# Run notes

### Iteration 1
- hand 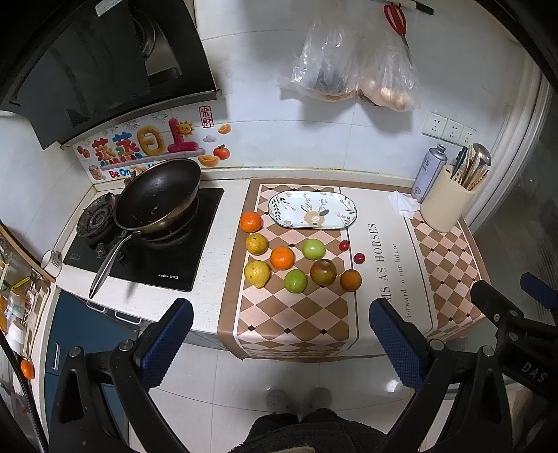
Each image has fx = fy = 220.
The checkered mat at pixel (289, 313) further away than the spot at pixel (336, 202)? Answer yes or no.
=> no

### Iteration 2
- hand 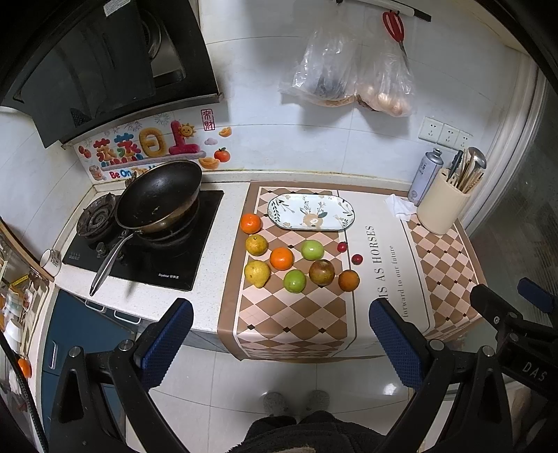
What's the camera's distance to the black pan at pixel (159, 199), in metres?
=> about 0.64 m
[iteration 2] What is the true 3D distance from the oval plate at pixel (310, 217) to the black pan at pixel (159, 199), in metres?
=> about 0.52 m
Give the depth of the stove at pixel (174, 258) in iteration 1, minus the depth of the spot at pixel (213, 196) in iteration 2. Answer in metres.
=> -0.17 m

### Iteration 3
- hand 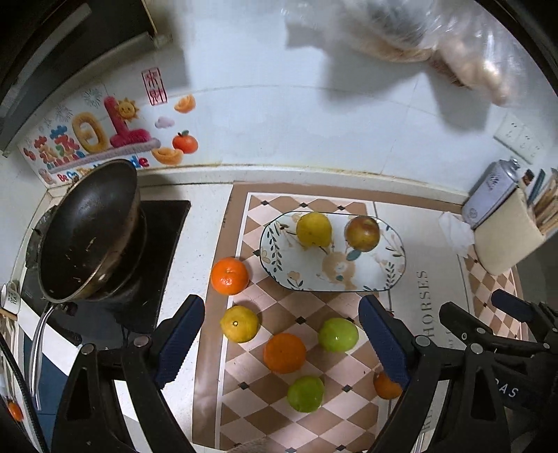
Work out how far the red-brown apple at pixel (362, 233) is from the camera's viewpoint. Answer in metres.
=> about 0.35 m
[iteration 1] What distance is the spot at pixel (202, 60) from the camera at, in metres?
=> about 0.35 m

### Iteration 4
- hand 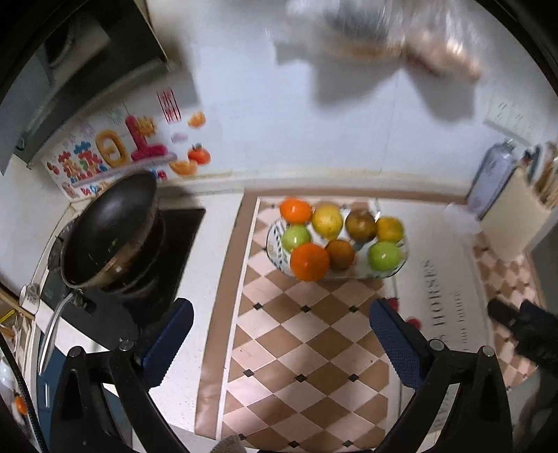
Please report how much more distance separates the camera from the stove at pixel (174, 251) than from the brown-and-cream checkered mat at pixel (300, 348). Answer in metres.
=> about 0.13 m
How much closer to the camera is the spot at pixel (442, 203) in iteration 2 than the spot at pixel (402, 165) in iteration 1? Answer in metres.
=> 0.13 m
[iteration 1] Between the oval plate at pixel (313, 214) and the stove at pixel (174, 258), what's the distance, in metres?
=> about 0.44 m
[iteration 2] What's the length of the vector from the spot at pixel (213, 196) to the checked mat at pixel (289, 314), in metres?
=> about 0.49 m
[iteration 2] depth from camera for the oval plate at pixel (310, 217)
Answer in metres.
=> about 0.66 m
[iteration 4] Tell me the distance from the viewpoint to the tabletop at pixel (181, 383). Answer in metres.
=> about 0.27 m
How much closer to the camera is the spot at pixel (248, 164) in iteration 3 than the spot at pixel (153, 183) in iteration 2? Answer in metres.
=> 0.19 m
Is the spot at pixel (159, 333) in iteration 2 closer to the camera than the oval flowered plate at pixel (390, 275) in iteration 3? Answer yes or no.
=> yes
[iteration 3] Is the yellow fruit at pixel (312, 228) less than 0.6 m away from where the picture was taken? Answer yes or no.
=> yes
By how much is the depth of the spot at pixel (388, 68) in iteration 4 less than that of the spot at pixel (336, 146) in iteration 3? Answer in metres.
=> 0.14 m
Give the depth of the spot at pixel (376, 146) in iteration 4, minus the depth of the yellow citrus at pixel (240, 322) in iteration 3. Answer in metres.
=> 0.13 m
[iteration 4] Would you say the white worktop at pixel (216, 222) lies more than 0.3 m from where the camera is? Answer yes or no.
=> yes
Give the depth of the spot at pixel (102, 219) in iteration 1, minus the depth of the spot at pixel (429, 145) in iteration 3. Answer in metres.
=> 0.29 m
